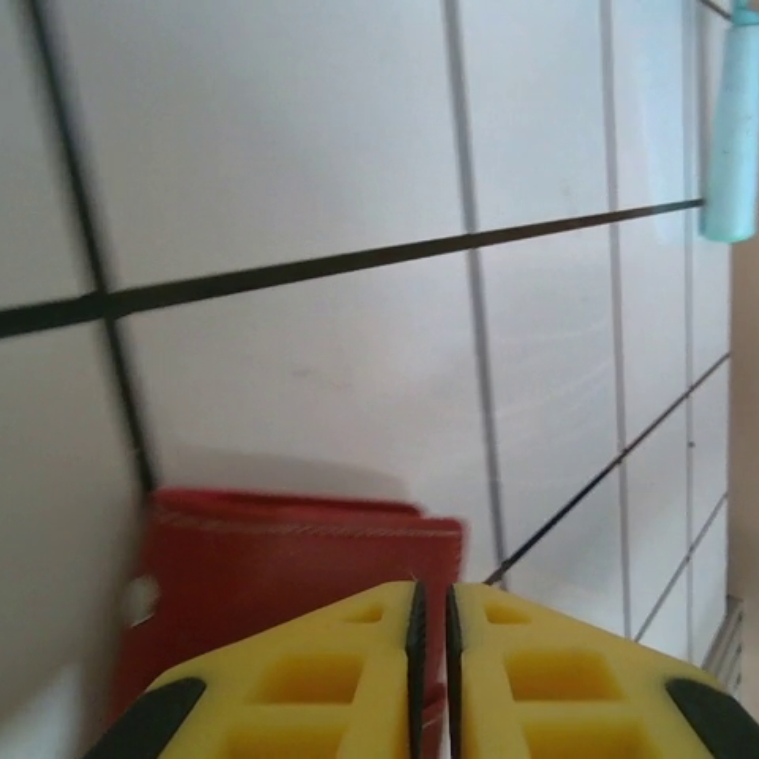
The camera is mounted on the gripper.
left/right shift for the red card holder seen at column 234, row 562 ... Left by 0.03 m
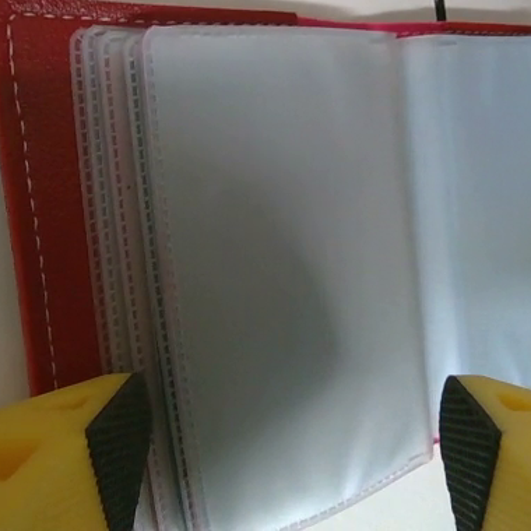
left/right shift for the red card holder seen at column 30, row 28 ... Left by 0.04 m
